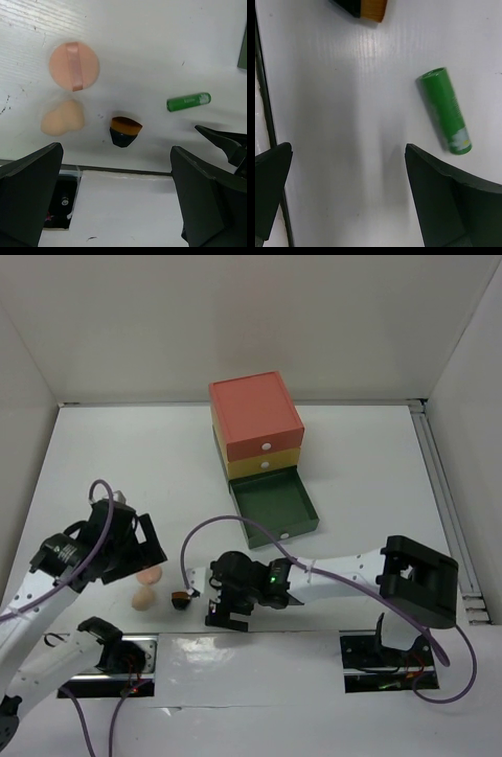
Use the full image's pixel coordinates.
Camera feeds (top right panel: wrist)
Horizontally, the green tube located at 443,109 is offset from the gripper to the right.
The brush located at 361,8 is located 4 inches from the end effector's fingertips.
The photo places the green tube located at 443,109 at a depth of 6 inches.
